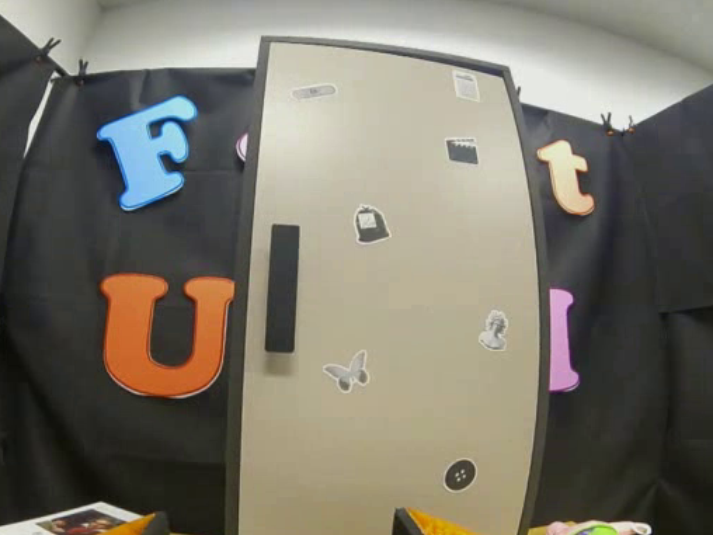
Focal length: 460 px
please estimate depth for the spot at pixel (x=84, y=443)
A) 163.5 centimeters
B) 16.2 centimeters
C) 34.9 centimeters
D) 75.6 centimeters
D) 75.6 centimeters
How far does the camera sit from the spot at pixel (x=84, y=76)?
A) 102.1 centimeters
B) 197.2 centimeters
A) 102.1 centimeters
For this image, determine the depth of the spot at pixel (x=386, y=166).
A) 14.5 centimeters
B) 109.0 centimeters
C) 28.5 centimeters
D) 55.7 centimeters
D) 55.7 centimeters
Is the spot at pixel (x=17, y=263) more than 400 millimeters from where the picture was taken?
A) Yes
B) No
A) Yes
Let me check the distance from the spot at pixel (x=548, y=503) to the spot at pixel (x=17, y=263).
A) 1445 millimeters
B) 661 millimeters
A) 1445 millimeters
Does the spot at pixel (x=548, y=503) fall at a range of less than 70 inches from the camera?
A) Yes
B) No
A) Yes
